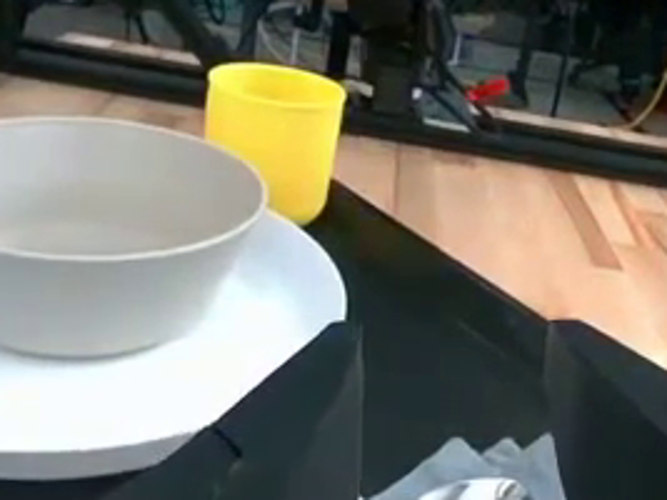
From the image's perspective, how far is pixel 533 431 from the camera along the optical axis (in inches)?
14.97

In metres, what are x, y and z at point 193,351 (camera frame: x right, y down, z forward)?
(-0.065, 0.048, 0.393)

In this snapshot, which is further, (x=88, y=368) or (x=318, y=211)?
(x=318, y=211)

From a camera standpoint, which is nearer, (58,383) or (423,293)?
(58,383)

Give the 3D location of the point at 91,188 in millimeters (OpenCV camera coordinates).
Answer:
(-135, -35, 467)

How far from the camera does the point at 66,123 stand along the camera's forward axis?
1.505ft

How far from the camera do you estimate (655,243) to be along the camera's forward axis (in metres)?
0.611

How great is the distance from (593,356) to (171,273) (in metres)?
0.273

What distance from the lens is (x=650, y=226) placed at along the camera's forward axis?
64.3 centimetres

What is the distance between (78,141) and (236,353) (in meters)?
0.161

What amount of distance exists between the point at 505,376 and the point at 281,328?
11.9cm

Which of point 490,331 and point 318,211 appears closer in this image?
point 490,331

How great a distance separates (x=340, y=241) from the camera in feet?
1.759

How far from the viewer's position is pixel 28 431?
33.0cm

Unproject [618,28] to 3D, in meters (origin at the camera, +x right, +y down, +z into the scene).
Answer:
(1.351, -1.047, 3.727)

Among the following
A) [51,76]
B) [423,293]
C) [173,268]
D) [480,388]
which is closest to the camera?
[173,268]

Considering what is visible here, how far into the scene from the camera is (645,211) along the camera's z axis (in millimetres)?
671

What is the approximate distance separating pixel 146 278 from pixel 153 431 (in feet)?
0.203

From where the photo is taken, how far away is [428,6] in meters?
0.683

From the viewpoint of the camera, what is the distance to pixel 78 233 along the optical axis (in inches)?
18.31

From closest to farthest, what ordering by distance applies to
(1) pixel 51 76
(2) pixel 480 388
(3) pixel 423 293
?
(2) pixel 480 388 → (3) pixel 423 293 → (1) pixel 51 76

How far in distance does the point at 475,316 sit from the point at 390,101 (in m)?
0.330

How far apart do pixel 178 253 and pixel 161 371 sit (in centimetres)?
6.8
